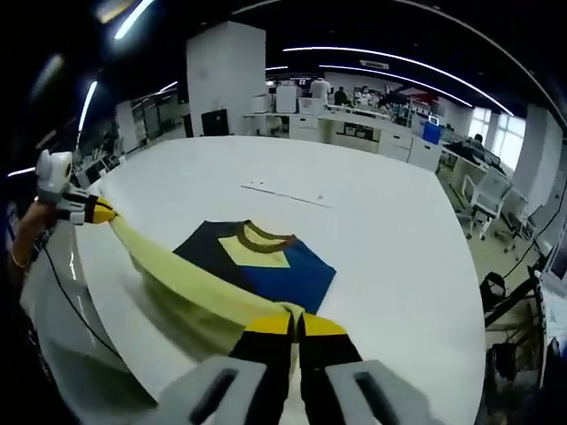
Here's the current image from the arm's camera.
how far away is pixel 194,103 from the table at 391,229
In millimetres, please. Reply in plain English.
The table at 391,229 and pixel 194,103 are 3407 millimeters apart.

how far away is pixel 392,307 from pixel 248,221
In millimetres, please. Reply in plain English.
Pixel 248,221 and pixel 392,307 are 358 millimeters apart.

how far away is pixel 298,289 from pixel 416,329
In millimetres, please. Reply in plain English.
Pixel 416,329 and pixel 298,289 are 225 millimeters apart.

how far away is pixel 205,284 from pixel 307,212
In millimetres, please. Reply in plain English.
Pixel 307,212 and pixel 205,284 are 362 millimeters apart.

